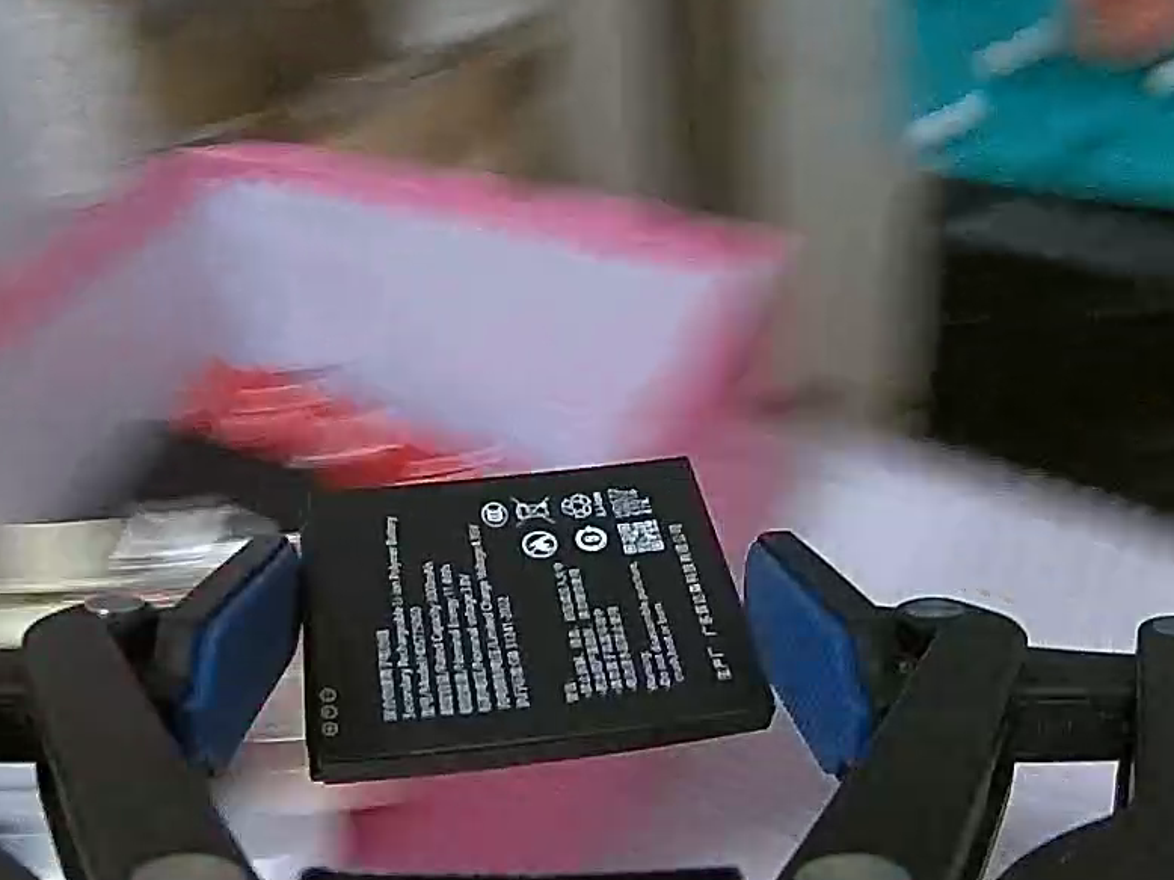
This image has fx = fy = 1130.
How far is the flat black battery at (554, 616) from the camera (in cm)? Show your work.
Actual size ≈ 4.9 cm
Opposite edges: (303, 637), (739, 601)
Size in the image = √((739 - 303)² + (637 - 601)²) = 437 px
Distance from the camera = focal length × actual size / size in the image = 1130 × 4.9 / 437 = 12.7 cm
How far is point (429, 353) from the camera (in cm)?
38.0
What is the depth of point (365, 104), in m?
1.17
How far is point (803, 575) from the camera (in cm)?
11.2
